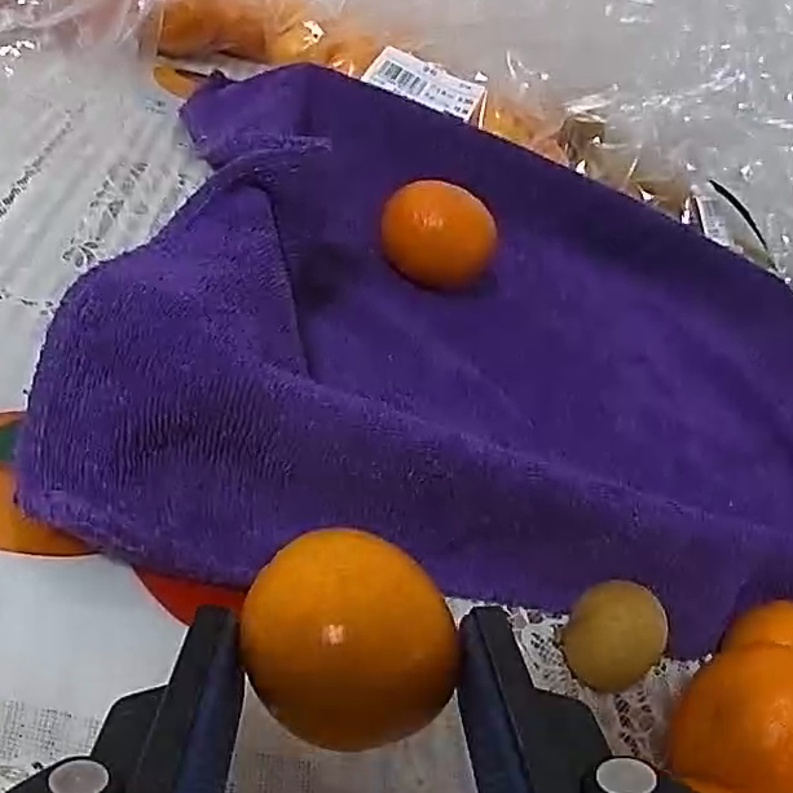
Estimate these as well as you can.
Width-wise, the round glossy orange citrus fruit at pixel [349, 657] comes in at 30 millimetres.
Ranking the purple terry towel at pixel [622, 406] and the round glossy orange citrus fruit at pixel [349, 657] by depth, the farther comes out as the purple terry towel.
